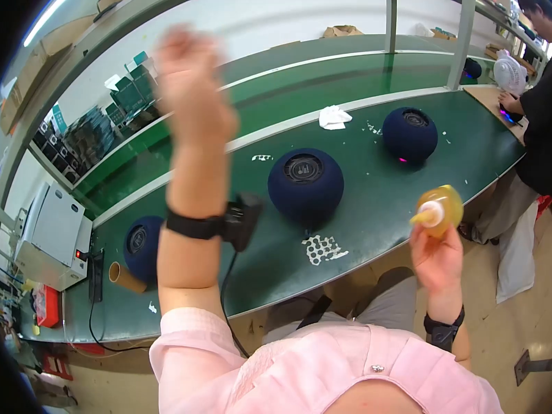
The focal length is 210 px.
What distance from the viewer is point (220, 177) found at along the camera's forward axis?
198 millimetres

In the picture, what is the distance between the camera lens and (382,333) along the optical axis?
0.718ft

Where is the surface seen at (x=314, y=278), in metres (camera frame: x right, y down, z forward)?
(0.064, 0.121, 0.339)

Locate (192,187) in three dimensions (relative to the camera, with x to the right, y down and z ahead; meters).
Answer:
(-0.075, -0.017, 0.179)

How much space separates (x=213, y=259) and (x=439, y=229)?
0.291 m

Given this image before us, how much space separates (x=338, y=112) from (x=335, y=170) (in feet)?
0.930

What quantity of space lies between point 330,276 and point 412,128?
35.0cm

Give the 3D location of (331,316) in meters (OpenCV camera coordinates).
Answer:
(0.130, 0.269, 0.458)

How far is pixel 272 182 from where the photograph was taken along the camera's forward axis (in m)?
0.367

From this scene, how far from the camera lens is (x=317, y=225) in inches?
14.90

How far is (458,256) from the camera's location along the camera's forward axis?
0.671ft

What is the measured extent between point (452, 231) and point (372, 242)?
0.514 ft

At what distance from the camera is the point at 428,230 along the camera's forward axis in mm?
218

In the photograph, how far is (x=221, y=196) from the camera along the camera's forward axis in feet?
0.686

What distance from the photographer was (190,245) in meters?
0.213

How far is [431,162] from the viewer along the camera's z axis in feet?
1.345
